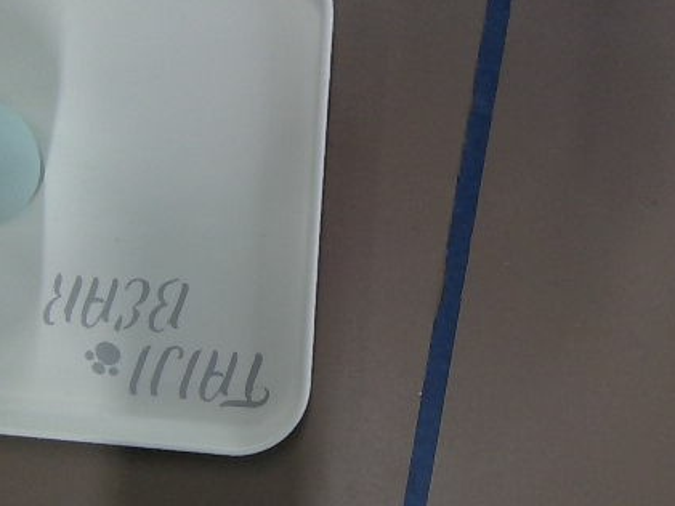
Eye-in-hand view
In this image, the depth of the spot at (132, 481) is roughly 339 mm.
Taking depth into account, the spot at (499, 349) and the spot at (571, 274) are 45 mm apart.
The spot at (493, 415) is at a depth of 322 mm.
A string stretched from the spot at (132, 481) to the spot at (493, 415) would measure 165 mm.
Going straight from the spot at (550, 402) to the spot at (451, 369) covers 45 mm.
